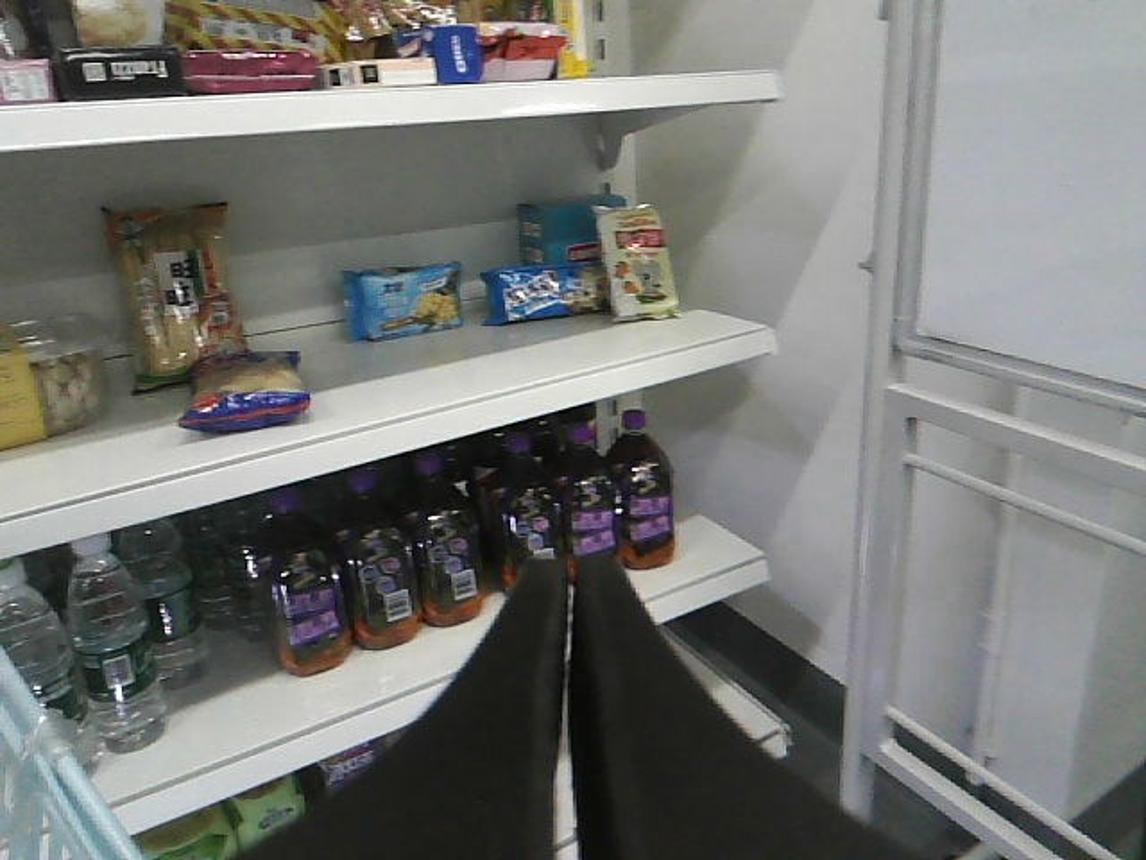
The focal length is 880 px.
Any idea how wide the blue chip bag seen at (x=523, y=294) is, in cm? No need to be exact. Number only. 7
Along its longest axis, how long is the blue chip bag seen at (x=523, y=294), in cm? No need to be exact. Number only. 16
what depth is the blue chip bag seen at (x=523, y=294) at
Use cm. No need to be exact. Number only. 114
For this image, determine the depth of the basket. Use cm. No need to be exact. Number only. 34
